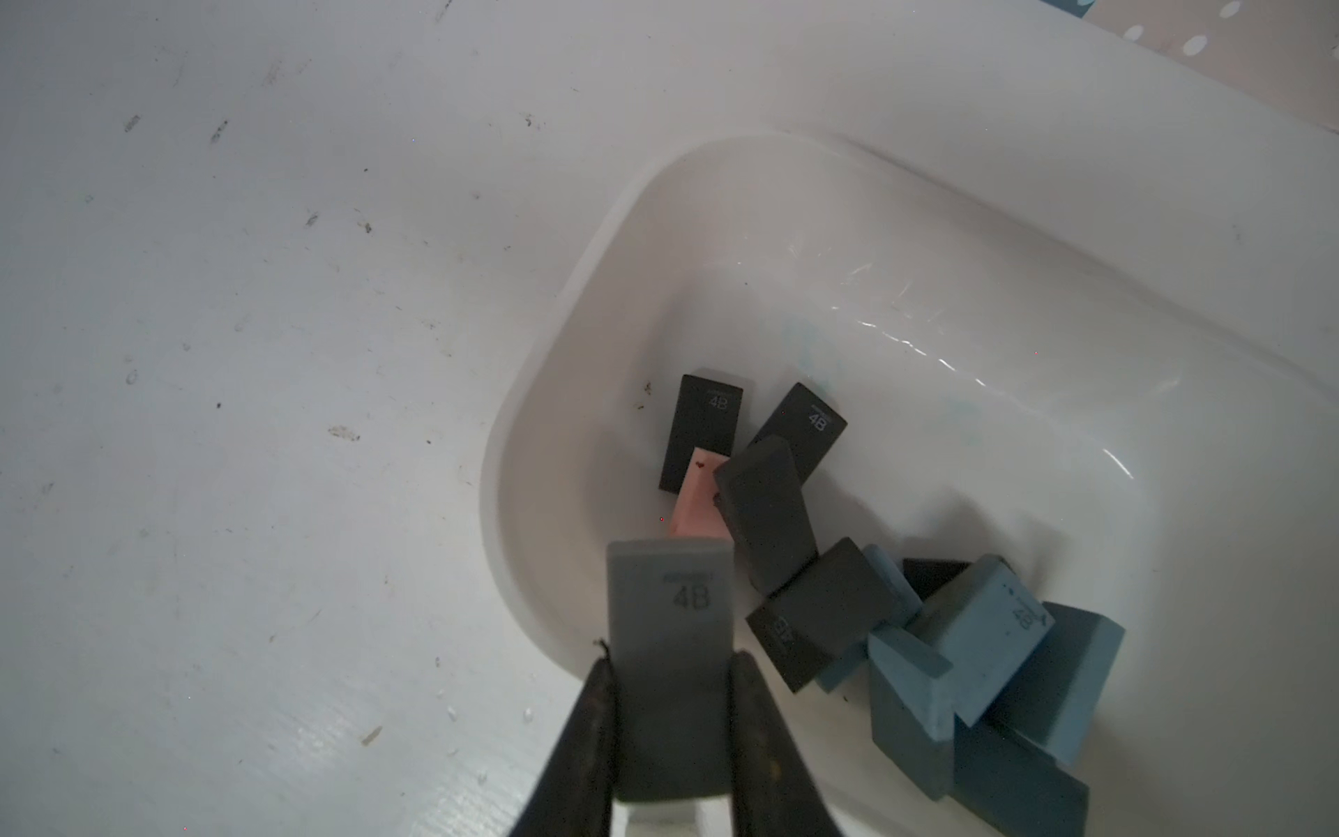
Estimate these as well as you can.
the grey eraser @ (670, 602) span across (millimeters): 22
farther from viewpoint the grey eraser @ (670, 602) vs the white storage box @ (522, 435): white storage box
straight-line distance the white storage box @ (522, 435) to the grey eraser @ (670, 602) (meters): 0.065
